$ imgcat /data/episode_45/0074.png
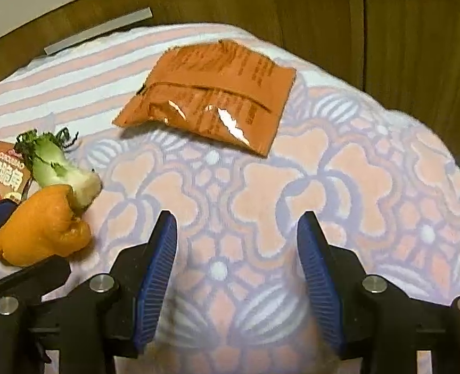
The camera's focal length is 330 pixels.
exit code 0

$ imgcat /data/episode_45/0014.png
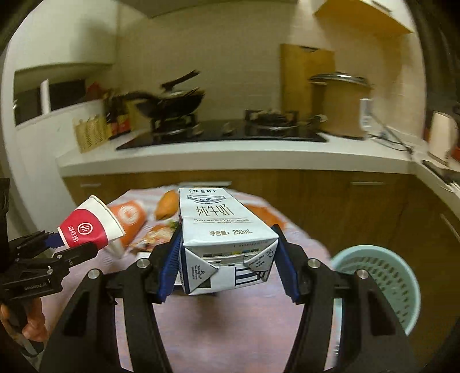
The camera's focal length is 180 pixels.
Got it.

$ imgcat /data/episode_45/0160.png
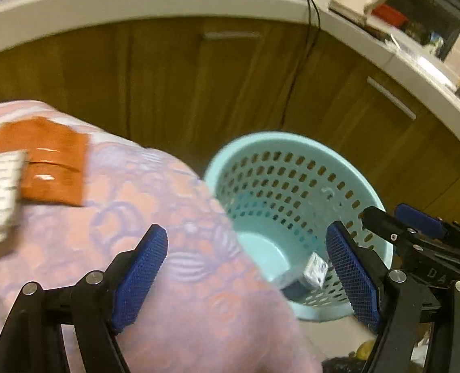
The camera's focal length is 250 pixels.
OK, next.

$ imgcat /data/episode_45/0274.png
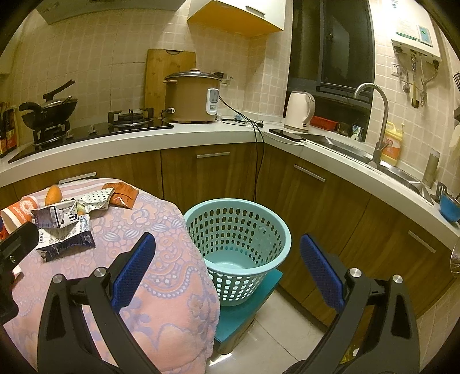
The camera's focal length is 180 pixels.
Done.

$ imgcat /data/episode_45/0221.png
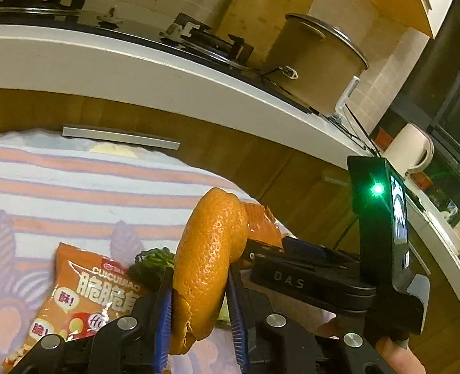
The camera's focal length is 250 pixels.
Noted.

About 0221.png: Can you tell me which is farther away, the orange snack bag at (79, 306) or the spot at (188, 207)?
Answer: The spot at (188, 207), I'd say.
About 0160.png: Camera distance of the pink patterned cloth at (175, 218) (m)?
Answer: I'd say 0.186 meters.
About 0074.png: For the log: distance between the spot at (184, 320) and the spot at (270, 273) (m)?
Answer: They're about 0.044 meters apart.
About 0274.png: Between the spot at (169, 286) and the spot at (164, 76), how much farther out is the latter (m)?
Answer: 0.638 meters, approximately.
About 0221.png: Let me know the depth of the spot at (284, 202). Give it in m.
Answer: It's 0.563 meters away.
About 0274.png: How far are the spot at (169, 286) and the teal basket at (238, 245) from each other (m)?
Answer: About 0.389 meters.
